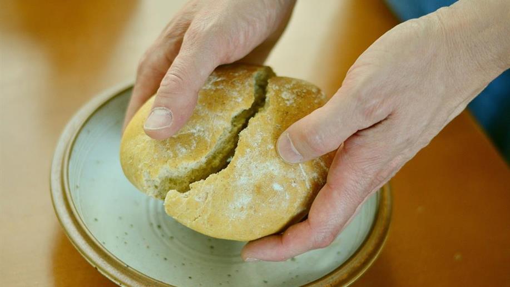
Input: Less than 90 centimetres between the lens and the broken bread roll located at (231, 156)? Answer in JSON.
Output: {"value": true}
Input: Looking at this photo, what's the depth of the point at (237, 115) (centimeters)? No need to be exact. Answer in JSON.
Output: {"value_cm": 41}
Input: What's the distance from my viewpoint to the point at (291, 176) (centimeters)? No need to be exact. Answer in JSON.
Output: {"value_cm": 40}
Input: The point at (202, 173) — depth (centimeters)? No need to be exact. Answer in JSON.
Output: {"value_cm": 40}
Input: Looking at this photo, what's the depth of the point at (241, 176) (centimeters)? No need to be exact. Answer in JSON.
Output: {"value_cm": 39}
